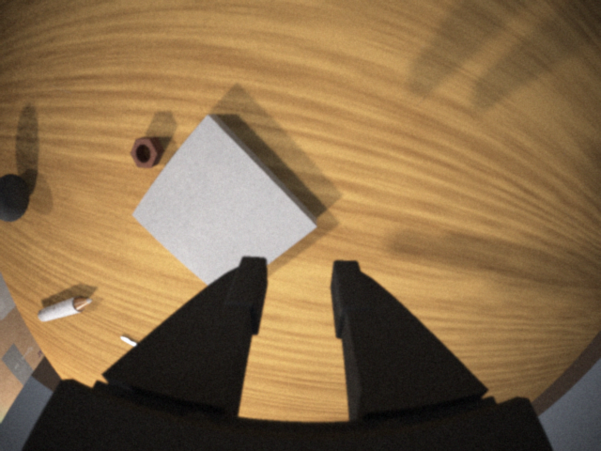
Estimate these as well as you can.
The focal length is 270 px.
Let me check the distance from the marker near 64,308 to the nut near 141,154. Use mm. 196 mm
The ball near 13,197 is how far from the camera, in mm? 118 mm
Of the nut near 141,154 and the marker near 64,308, which lies nearer to the camera? the nut
Quick sanity check: the tile near 221,205 more than 300 mm out from the camera? True or false? false
Work out how far the point at 170,237 is from the camera's viewpoint. Use mm. 142 mm
camera to the point at 444,54 distance pls
Use mm. 101 mm
